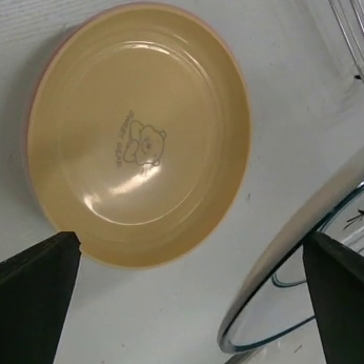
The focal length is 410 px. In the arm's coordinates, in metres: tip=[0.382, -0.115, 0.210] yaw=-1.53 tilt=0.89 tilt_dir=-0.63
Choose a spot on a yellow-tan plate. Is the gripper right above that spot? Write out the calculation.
Yellow-tan plate: at (139, 138)
Spot straight below the gripper: (49, 176)
Offset right in the image: about 0.078 m
Offset up in the image: about 0.020 m
Image right, in the arm's axes = (cos(yaw), sin(yaw)) = (cos(-1.53), sin(-1.53)) = (0.041, -0.999)
Image up, in the arm's axes = (-sin(yaw), cos(yaw)) = (0.999, 0.041)
Move = offset right * image right + offset up * image up = 0.078 * (0.041, -0.999) + 0.020 * (0.999, 0.041) = (0.023, -0.077) m
Target = tip + move = (0.382, -0.115) + (0.023, -0.077) = (0.405, -0.192) m
Length of the move = sqrt(0.023^2 + (-0.077)^2) = 0.080 m
Lined up (within 0.02 m)? 0.080 >= 0.02, so no
